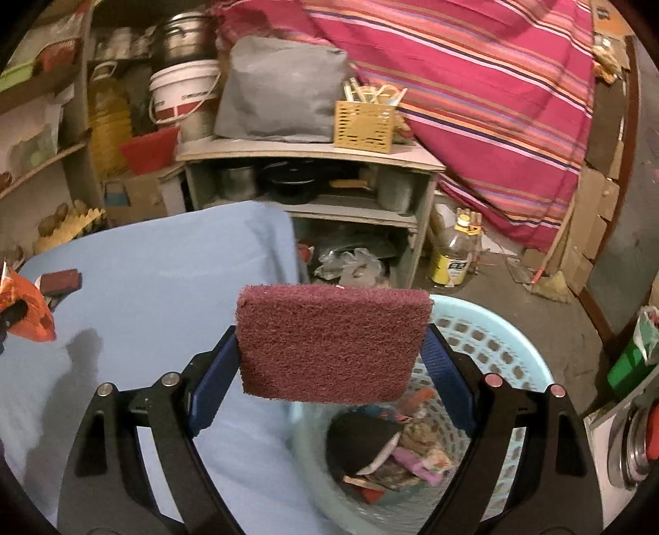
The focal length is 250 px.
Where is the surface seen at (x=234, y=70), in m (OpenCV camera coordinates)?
(-0.293, -0.594, 0.580)

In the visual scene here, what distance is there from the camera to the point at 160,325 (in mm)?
229

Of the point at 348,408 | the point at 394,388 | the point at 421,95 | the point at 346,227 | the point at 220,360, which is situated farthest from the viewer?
the point at 346,227

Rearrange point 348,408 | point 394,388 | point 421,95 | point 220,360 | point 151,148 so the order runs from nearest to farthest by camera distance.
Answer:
point 220,360
point 394,388
point 348,408
point 151,148
point 421,95

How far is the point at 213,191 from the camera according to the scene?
81.0cm

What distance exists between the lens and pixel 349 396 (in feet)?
0.369

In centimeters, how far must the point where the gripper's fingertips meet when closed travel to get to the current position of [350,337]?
2.8

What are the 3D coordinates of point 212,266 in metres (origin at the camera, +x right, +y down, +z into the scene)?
(-0.154, 0.005, 0.314)

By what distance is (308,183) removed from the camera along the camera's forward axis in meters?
0.746

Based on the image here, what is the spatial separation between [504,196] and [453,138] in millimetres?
376

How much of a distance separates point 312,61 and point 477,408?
76.8 centimetres

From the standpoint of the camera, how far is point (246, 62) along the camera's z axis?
567 millimetres

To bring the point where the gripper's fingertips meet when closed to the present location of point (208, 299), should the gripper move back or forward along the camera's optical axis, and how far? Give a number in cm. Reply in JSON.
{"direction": "forward", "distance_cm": 13.6}

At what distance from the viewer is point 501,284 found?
3.461 ft

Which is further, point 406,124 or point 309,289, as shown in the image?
point 406,124

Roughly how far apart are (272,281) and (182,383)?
23.8 cm

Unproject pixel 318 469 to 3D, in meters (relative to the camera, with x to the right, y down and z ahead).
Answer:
(-0.007, 0.133, 0.123)

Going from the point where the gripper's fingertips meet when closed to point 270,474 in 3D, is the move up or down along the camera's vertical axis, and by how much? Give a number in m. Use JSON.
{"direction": "down", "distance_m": 0.113}

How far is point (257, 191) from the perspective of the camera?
824mm

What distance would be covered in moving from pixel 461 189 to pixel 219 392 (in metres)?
1.162

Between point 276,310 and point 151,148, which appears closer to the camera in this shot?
point 276,310

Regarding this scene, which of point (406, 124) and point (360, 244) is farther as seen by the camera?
point (360, 244)

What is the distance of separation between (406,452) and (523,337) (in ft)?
0.674

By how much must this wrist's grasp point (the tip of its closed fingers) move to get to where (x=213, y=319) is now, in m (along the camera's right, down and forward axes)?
(-0.122, 0.023, 0.114)

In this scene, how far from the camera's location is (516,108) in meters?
0.679

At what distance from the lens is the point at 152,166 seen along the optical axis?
0.632m

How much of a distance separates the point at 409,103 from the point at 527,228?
86.9 cm
